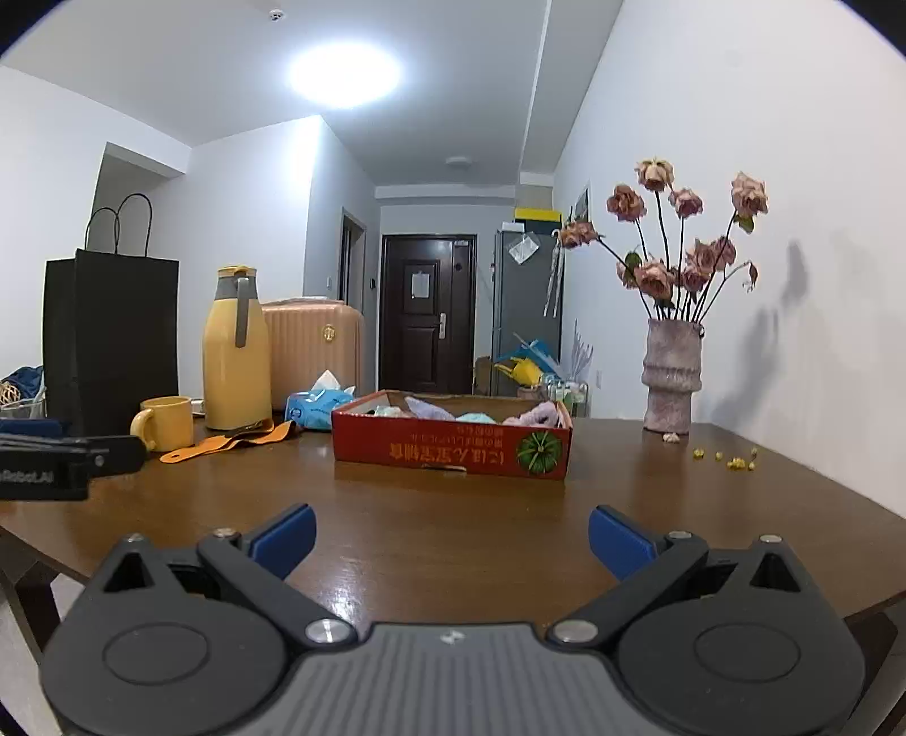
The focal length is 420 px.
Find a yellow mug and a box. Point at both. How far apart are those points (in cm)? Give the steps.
Yellow mug: pixel (162, 425), depth ≈ 55.9 cm
Box: pixel (385, 440), depth ≈ 57.3 cm
Gap in the image plane ≈ 37.5 cm
Depth gap = 57.3 - 55.9 = 1.4 cm
Distance = √(gap in the image plane² + depth gap²) = √(37.5² + 1.4²) = 37.5 cm
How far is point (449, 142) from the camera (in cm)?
339.4
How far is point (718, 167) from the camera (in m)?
0.823
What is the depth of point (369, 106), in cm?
266.2
